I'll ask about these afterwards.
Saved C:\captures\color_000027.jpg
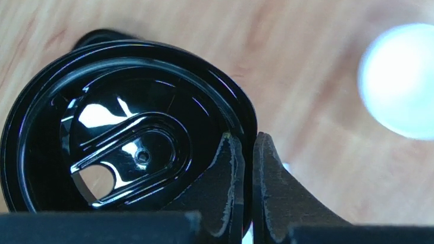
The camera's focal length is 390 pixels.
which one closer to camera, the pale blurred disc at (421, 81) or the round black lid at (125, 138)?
The round black lid
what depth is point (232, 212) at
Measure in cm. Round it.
8 centimeters
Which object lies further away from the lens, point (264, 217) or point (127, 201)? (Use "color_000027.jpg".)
Point (127, 201)
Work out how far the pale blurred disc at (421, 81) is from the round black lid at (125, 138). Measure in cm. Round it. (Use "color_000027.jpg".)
24 centimeters
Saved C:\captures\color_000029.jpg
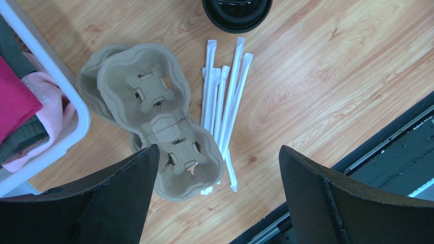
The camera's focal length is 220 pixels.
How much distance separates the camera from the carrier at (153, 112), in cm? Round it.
31 centimeters
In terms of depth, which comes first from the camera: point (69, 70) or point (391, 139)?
Point (69, 70)
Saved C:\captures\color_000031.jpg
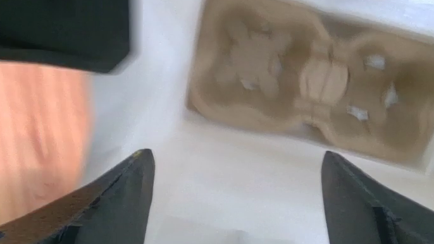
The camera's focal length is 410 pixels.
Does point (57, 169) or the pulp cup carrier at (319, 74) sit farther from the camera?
Point (57, 169)
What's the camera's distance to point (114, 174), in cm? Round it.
12 centimeters
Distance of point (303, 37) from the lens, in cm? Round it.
36 centimeters
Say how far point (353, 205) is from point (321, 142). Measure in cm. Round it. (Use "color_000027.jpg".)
7 centimeters
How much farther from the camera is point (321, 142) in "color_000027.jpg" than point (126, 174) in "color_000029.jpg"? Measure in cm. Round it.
30 centimeters
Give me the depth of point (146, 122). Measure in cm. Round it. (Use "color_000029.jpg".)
29 centimeters
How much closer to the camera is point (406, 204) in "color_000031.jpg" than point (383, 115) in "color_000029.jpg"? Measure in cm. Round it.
32 centimeters
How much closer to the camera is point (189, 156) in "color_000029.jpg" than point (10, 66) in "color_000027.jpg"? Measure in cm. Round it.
14 centimeters
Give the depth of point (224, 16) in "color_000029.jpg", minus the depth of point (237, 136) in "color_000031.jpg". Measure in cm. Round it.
-12 centimeters
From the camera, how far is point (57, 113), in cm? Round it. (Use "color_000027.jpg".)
15 centimeters
